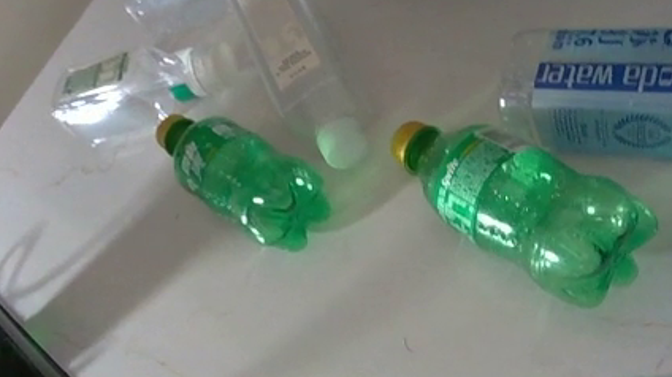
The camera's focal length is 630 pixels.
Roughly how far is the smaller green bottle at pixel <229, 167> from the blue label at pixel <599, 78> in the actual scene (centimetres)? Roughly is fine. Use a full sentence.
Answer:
The estimated distance from the blue label at pixel <599, 78> to the smaller green bottle at pixel <229, 167> is 22 cm.
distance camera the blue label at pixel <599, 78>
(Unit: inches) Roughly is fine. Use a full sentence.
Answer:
The z-distance from the camera to the blue label at pixel <599, 78> is 12 in.
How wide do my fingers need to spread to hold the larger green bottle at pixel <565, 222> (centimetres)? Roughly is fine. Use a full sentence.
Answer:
The physical width of the larger green bottle at pixel <565, 222> comes out to 6 cm.
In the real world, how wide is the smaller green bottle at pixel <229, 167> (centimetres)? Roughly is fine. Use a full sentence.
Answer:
The breadth of the smaller green bottle at pixel <229, 167> is about 6 cm.
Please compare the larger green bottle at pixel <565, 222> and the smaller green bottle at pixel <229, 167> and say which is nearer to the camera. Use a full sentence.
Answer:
When the larger green bottle at pixel <565, 222> and the smaller green bottle at pixel <229, 167> are compared by distance to the camera, the closer is the larger green bottle.
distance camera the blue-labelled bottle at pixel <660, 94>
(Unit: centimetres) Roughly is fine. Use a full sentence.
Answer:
The range from the camera to the blue-labelled bottle at pixel <660, 94> is 30 cm.
